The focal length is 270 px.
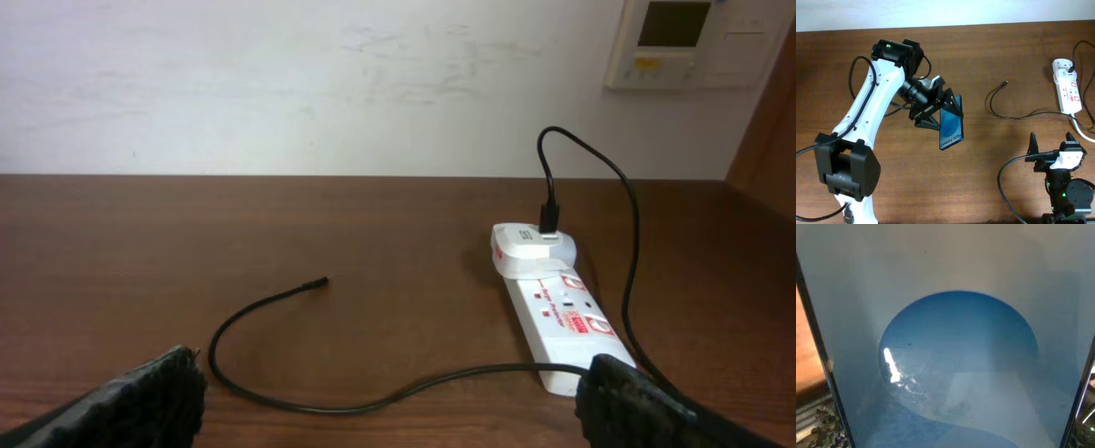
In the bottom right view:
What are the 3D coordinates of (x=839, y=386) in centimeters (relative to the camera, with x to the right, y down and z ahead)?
(-3.1, 1.5, 7.9)

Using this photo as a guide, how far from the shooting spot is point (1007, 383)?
77 millimetres

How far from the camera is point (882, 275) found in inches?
2.54

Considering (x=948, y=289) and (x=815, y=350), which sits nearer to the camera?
(x=948, y=289)

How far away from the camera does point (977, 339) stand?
71 millimetres

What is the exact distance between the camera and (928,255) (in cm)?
6.2

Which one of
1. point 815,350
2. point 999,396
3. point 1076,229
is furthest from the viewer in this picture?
point 815,350

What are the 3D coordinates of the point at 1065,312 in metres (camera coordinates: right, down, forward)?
(0.031, -0.006, 0.066)

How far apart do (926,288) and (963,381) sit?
0.095 feet

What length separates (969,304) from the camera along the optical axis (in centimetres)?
6.7

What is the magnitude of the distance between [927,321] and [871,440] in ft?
0.150

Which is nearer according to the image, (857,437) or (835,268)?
(835,268)

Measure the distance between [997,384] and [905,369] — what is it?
0.088 ft

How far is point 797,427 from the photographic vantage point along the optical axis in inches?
14.33

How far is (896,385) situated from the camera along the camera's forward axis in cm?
7.8

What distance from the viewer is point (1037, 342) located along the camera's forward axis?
0.232 ft

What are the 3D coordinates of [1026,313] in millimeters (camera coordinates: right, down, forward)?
(21, -6, 67)

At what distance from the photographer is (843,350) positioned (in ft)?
0.242

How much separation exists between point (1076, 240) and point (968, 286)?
2.7 centimetres

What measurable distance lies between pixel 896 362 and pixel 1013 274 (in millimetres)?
39

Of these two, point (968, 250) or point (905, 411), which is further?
point (905, 411)

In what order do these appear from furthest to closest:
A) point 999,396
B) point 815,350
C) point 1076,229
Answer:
point 815,350 > point 999,396 > point 1076,229
